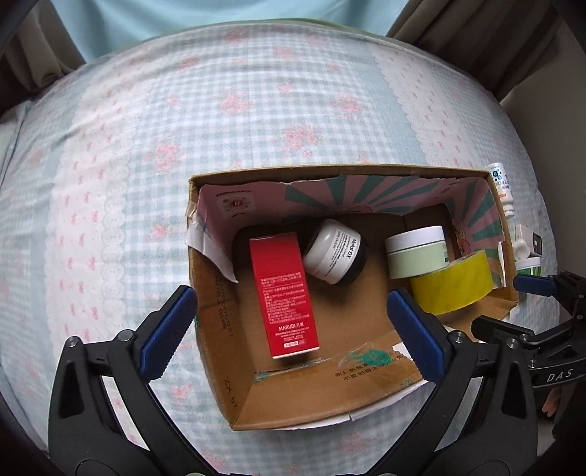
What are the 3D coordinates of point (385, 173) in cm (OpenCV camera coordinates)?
(7.4, -4.1, 16.7)

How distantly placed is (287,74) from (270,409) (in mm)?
418

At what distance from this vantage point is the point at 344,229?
19.4cm

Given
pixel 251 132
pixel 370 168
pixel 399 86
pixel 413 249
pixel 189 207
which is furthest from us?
pixel 399 86

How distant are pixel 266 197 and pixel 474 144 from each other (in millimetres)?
463

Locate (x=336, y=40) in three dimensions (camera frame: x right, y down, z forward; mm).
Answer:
(92, -394, 360)

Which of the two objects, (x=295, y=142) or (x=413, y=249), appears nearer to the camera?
(x=413, y=249)

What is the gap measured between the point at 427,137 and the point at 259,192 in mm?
320

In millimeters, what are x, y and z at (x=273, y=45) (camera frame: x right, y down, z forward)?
(-38, -335, 326)

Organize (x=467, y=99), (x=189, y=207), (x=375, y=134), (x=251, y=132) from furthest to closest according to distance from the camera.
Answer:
(x=467, y=99)
(x=375, y=134)
(x=251, y=132)
(x=189, y=207)

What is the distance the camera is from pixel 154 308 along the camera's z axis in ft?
0.63

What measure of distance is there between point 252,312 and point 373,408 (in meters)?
0.14

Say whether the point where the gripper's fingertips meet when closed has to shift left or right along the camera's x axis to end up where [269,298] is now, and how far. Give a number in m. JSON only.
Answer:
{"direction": "left", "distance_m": 0.019}

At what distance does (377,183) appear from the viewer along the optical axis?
0.591 ft

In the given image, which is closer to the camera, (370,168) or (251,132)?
(370,168)

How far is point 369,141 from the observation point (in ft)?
0.95

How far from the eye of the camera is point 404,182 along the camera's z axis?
0.18m

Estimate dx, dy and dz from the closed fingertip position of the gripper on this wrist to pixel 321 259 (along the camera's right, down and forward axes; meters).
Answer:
(0.024, -0.005, 0.056)

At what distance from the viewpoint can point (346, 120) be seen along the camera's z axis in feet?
0.96

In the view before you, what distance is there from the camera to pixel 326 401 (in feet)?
0.40

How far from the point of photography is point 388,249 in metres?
0.22

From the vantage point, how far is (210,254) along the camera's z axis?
0.479ft

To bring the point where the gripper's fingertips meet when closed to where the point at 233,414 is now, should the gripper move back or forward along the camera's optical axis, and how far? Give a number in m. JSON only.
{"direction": "back", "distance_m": 0.027}

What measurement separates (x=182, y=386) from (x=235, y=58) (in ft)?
1.57

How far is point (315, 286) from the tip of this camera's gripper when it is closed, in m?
0.10

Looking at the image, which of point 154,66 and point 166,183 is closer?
point 166,183

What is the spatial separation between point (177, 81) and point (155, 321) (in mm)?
365
